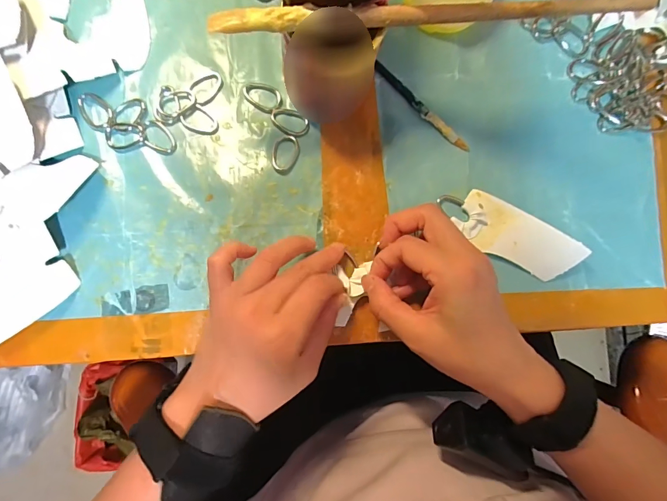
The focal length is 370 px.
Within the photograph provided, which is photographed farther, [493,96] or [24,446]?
[24,446]

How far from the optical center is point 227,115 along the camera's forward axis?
28.3 cm

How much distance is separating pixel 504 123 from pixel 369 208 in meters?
0.132

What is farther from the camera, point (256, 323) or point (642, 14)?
point (642, 14)

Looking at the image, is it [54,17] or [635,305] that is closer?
[54,17]

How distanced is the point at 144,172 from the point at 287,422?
1.010 feet

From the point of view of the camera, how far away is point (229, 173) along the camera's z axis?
27.8 centimetres

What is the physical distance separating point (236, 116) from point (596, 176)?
0.965 ft

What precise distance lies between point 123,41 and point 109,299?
19.0cm

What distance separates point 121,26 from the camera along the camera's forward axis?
0.274 meters

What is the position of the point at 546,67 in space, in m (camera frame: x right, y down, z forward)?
(0.174, -0.150, 0.319)

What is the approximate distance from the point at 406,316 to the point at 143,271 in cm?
19.2

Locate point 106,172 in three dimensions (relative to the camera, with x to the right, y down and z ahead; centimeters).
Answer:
(-16.9, -5.7, 26.9)

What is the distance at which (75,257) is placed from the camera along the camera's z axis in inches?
10.44

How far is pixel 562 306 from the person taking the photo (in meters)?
0.304

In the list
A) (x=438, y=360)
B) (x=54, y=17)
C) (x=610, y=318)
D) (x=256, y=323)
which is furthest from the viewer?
(x=610, y=318)

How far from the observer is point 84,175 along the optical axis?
253mm

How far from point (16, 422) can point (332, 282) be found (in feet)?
3.352

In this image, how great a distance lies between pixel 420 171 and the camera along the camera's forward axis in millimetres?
300

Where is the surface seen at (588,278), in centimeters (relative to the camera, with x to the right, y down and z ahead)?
(20.5, 2.3, 31.0)

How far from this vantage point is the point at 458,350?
230 millimetres

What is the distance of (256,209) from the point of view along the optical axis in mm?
279

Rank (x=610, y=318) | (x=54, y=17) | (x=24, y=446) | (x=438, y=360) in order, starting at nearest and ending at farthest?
(x=438, y=360), (x=54, y=17), (x=610, y=318), (x=24, y=446)
